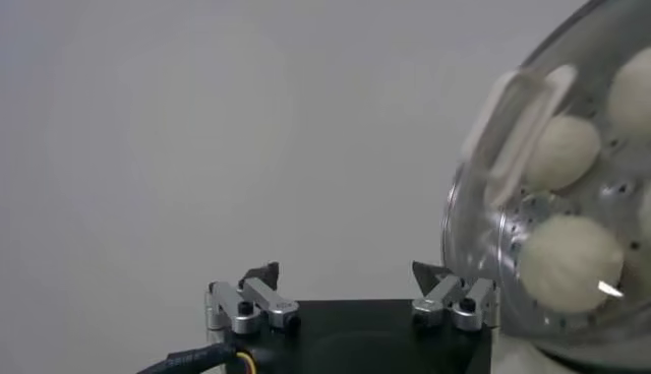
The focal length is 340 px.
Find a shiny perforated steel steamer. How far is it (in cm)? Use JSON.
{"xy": [602, 337], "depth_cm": 23.7}
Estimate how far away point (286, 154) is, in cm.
57.0
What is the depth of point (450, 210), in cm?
38.7
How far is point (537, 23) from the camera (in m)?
0.53
